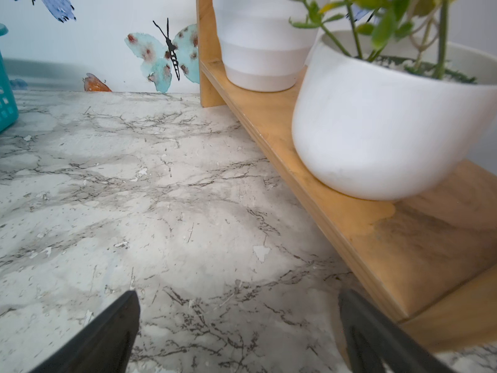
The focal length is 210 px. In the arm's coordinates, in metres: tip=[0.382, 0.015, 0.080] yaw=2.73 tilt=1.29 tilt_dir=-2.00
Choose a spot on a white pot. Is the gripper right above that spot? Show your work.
White pot: at (386, 128)
Where the gripper would land: (229, 345)
Error right in the picture ≈ 0.072 m
Error up in the picture ≈ 0.059 m
Picture right, in the arm's axes = (cos(yaw), sin(yaw)) = (cos(2.73), sin(2.73)) = (-0.916, 0.400)
Picture up, in the arm's axes = (-sin(yaw), cos(yaw)) = (-0.400, -0.916)
Move = error right · picture right + error up · picture up = 0.072 · (-0.916, 0.400) + 0.059 · (-0.400, -0.916) = (-0.090, -0.025) m
Target = tip + move = (0.382, 0.015) + (-0.090, -0.025) = (0.292, -0.010) m
Distance to move = √((-0.090)² + (-0.025)²) = 0.093 m
Lined up (within 0.02 m)? 0.093 ≥ 0.02, so no
